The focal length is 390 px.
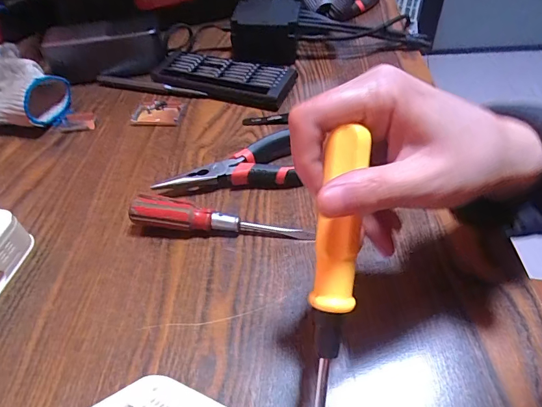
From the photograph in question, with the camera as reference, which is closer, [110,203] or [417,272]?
[417,272]

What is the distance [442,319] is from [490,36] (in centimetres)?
179.3

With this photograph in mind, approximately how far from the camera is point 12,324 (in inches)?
10.21

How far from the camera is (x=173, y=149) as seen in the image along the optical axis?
37.1cm

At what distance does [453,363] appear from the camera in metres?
0.231

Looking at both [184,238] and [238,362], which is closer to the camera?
[238,362]

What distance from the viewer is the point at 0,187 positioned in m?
0.346

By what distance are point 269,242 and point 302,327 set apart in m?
0.071

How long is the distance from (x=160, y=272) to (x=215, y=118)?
183 millimetres

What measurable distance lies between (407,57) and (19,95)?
0.422 metres

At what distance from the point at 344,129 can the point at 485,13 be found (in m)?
1.755

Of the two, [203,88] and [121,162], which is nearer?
[121,162]

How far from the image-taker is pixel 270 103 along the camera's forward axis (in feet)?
1.327

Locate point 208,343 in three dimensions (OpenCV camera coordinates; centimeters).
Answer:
(-3.9, 8.8, 24.5)

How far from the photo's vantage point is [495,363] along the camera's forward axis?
23.0 cm

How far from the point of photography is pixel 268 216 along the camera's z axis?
0.315 meters

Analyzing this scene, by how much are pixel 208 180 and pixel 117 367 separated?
6.06 inches

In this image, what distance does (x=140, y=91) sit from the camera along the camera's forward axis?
43.3cm

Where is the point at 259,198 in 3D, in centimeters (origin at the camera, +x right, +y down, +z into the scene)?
(-0.9, -0.4, 32.5)

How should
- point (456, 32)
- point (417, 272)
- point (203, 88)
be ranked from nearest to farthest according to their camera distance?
1. point (417, 272)
2. point (203, 88)
3. point (456, 32)

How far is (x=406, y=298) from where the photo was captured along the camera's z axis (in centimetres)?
27.2

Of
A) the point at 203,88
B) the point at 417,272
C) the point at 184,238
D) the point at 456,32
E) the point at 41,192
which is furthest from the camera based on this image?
the point at 456,32

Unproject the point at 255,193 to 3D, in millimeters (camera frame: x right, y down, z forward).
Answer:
(-13, -8, 330)
